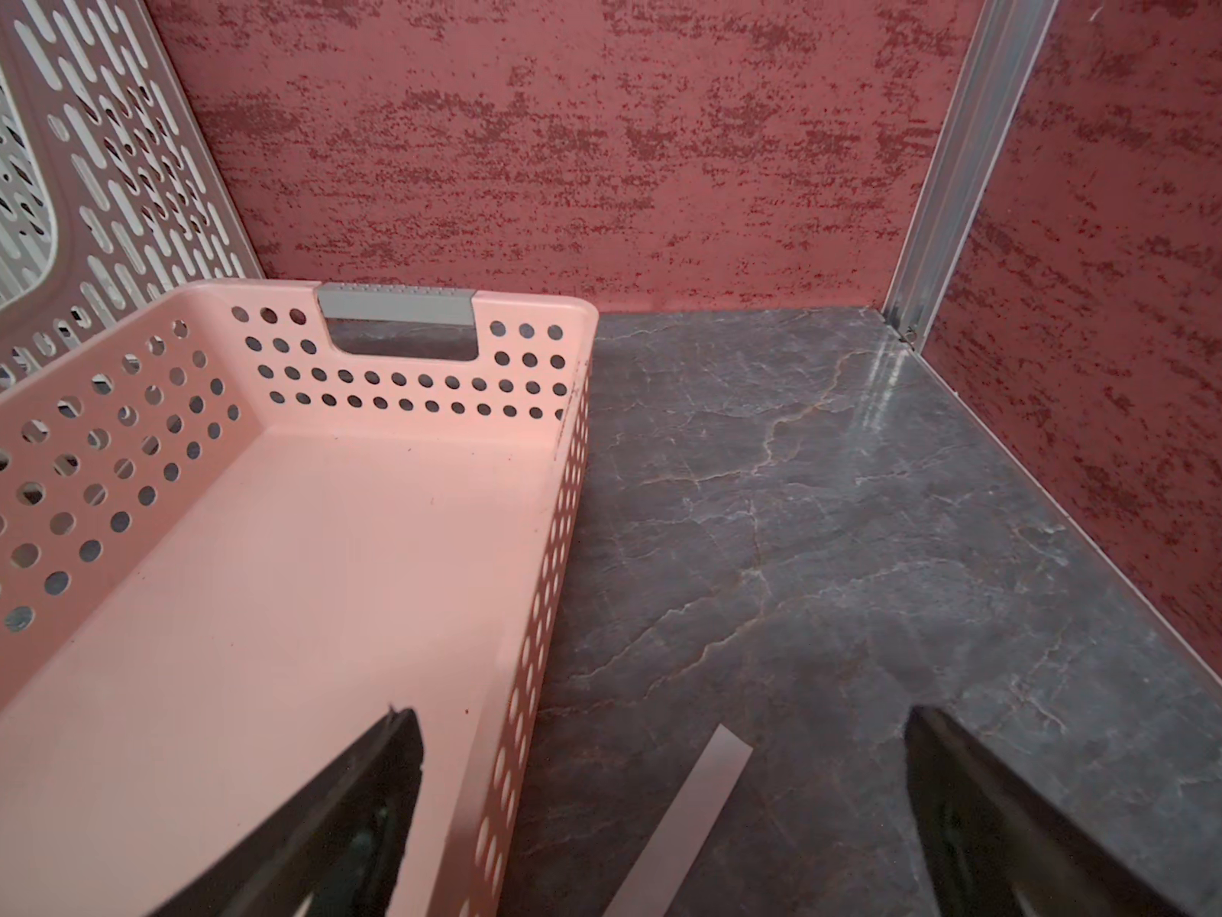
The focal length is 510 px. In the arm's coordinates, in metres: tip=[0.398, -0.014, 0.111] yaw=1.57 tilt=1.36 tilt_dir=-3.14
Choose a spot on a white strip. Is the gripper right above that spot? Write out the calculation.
White strip: at (692, 809)
Spot straight below the gripper: (666, 903)
Gap right in the image ≈ 0.009 m
Gap up in the image ≈ 0.024 m
Image right, in the arm's axes = (cos(yaw), sin(yaw)) = (cos(1.57), sin(1.57)) = (0.001, 1.000)
Image up, in the arm's axes = (-sin(yaw), cos(yaw)) = (-1.000, 0.001)
Move = gap right × image right + gap up × image up = 0.009 × (0.001, 1.000) + 0.024 × (-1.000, 0.001) = (-0.024, 0.009) m
Goal = tip + move = (0.398, -0.014) + (-0.024, 0.009) = (0.374, -0.005) m
Length of the move = √((-0.024)² + 0.009²) = 0.026 m
Lined up (within 0.02 m)? 0.026 ≥ 0.02, so no
